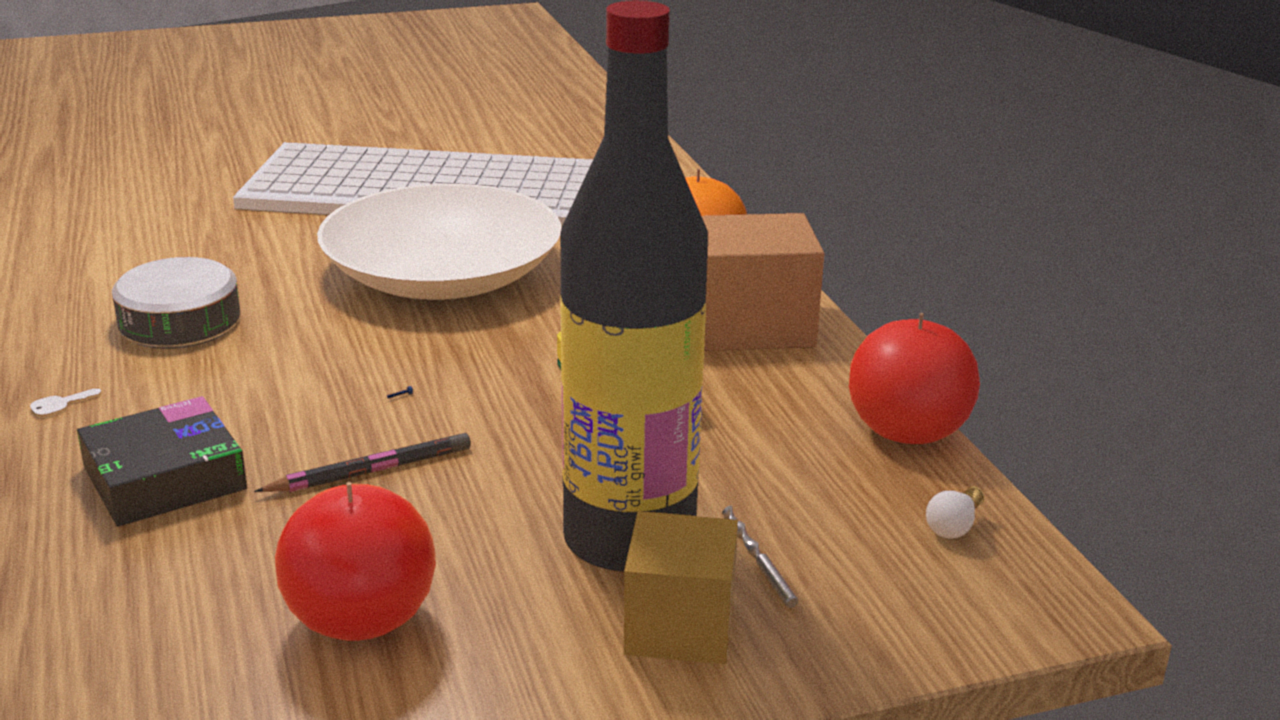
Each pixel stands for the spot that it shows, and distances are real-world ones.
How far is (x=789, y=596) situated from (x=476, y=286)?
0.386 meters

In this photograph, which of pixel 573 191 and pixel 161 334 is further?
pixel 573 191

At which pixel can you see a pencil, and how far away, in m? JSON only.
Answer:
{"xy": [369, 464], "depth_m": 0.888}

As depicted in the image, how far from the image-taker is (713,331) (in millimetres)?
1030

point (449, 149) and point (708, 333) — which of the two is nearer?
point (708, 333)

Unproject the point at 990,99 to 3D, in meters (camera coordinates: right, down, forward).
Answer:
(0.906, -0.673, 3.818)

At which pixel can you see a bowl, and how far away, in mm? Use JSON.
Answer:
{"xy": [439, 239], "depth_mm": 1185}

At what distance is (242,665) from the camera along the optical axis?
73.7 cm

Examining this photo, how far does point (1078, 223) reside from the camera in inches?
122.34

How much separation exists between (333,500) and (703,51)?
3.554 m

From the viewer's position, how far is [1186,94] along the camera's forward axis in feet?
12.732

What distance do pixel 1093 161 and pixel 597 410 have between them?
114.81 inches

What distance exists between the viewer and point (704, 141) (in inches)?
138.12

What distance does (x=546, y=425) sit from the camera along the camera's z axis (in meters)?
0.946

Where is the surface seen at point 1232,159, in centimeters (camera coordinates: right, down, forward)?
(138.7, -46.9, 345.9)

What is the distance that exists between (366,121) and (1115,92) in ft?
9.554

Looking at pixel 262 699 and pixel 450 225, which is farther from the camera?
pixel 450 225

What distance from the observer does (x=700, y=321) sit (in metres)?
0.762

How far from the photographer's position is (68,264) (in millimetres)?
1146
